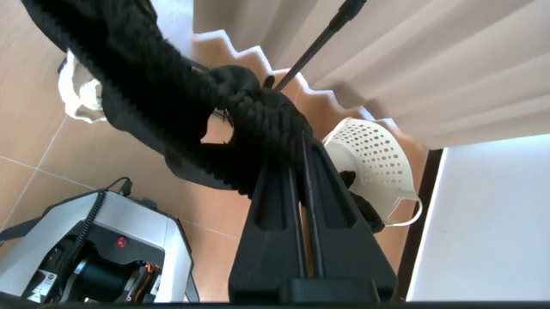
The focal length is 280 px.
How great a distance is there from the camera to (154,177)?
112.7 centimetres

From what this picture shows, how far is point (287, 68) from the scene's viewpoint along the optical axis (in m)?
1.32

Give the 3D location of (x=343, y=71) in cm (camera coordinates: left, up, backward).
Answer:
(-28.5, 35.2, -116.5)

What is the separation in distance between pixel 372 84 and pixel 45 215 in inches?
48.02

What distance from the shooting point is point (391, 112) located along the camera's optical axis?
1357 millimetres

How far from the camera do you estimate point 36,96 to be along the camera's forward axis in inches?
40.69

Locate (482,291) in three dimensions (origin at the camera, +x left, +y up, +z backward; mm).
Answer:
(-795, -520, -1068)

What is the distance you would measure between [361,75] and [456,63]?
35.6 centimetres

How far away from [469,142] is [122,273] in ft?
5.05

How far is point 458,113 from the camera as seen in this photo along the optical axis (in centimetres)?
116.5

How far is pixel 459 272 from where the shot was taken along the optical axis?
117.3cm

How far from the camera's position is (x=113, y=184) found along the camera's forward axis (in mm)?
1070

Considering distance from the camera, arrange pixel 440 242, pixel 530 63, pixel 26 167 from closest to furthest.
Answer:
pixel 530 63 → pixel 26 167 → pixel 440 242

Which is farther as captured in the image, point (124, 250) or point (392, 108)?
point (392, 108)

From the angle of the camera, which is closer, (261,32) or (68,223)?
(68,223)

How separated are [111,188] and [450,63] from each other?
1.28 metres

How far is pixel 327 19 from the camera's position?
3.061 feet

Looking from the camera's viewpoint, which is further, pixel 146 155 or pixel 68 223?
pixel 146 155

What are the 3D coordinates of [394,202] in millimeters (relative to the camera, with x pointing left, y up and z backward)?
(-487, -193, -1145)

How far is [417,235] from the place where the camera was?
1.43 meters

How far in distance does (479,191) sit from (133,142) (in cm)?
148.2

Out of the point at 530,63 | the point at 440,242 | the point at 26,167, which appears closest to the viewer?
the point at 530,63

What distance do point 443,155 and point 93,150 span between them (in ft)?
5.35
